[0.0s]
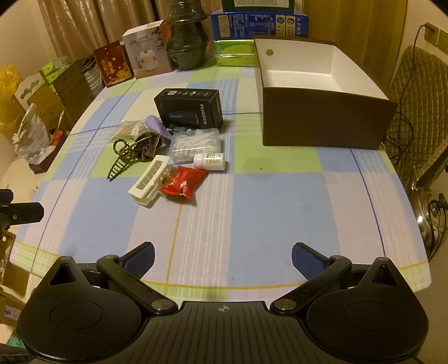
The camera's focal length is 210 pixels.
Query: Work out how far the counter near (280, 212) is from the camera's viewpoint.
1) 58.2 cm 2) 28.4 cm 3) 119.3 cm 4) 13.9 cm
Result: 2
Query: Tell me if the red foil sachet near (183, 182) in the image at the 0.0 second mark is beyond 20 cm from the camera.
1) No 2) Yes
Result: 2
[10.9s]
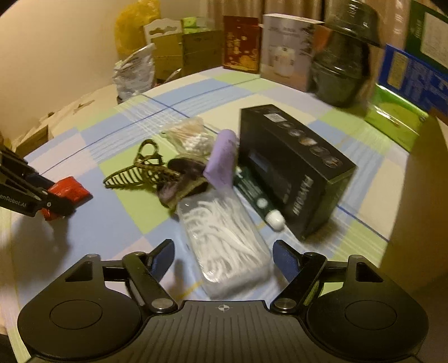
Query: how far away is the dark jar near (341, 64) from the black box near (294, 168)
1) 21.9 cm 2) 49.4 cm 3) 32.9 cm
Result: 3
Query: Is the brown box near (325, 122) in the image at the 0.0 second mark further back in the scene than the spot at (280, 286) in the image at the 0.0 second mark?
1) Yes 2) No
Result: 1
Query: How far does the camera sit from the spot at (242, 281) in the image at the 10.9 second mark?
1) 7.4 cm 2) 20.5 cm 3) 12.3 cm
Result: 3
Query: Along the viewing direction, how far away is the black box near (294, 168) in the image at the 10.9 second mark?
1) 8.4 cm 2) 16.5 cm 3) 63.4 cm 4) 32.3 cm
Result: 2
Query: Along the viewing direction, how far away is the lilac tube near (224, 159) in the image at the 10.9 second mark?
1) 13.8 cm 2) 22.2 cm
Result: 2
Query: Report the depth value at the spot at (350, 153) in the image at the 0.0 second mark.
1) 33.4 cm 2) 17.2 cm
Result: 1
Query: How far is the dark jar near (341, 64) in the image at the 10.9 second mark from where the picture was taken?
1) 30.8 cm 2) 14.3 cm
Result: 1
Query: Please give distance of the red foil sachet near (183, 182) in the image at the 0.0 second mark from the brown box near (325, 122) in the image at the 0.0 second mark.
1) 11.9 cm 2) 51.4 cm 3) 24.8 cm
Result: 3
